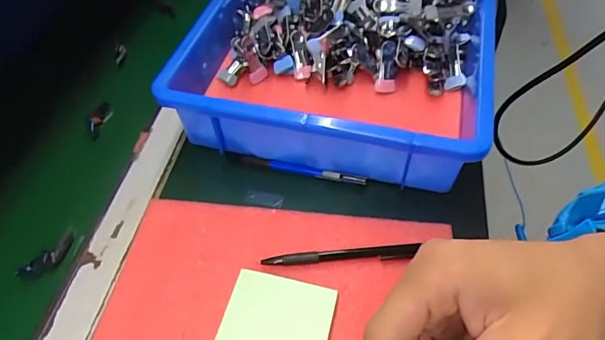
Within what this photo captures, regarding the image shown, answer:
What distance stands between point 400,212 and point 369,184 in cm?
4.1

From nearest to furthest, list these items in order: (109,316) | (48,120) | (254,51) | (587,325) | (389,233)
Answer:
(587,325) → (109,316) → (389,233) → (254,51) → (48,120)

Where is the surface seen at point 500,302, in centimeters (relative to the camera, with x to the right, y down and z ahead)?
(8.3, 5.6, 18.6)

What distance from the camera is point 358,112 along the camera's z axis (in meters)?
0.47

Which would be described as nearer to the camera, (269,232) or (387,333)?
(387,333)

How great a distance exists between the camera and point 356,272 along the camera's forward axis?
0.35 meters

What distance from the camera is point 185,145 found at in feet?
1.48

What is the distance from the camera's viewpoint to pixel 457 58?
46.0 centimetres

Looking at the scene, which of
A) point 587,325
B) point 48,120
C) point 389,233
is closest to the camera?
point 587,325

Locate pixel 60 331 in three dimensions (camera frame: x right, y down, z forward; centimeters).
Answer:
(-18.5, 12.4, 33.9)

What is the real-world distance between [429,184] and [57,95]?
683 mm

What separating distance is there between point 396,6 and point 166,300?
37.7 centimetres

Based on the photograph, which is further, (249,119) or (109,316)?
(249,119)

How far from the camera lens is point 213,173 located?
0.43 metres

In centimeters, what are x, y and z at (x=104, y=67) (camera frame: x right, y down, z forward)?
(-33.0, -17.1, 73.7)

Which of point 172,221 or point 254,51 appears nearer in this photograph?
point 172,221

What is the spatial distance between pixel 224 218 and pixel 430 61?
260 mm

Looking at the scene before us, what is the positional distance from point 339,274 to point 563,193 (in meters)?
0.33

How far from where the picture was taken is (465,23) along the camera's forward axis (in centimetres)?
49.0

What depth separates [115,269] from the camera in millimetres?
374

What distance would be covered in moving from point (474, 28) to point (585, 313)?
37.1cm

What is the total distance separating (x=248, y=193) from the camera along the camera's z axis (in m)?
0.42

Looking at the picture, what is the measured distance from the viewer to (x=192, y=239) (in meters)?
0.37
